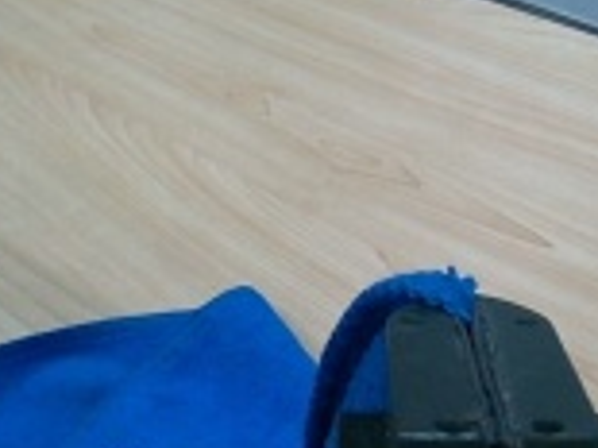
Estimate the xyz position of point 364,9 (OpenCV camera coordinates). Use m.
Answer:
(0.043, -0.134, 0.544)

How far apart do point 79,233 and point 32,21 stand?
0.22m

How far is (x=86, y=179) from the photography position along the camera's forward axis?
0.42 m

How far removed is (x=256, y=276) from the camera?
0.36 meters

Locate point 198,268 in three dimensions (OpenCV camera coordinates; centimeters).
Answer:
(-4.1, 1.9, 36.2)

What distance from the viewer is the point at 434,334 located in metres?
0.10

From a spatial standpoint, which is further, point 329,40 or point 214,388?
point 329,40

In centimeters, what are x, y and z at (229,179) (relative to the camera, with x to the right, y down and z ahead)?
(-3.2, -2.0, 41.0)

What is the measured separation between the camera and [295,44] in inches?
20.26

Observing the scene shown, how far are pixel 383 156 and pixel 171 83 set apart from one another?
5.40 inches

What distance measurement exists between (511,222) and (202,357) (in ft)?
0.50

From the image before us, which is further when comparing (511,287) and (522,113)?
(522,113)

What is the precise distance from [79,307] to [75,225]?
5.5cm

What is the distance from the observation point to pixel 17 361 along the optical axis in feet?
1.06

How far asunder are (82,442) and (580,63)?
0.35 m

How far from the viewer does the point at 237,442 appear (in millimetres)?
280

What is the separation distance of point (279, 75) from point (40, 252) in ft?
0.58

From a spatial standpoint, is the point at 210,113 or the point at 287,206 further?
the point at 210,113

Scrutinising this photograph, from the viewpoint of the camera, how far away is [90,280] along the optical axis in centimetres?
36.1

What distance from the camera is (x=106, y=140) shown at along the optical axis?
0.44m

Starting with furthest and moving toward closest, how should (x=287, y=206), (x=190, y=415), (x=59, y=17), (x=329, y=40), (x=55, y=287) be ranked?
(x=59, y=17), (x=329, y=40), (x=287, y=206), (x=55, y=287), (x=190, y=415)

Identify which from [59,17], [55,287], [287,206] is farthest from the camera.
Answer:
[59,17]

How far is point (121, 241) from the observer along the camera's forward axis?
14.93 inches
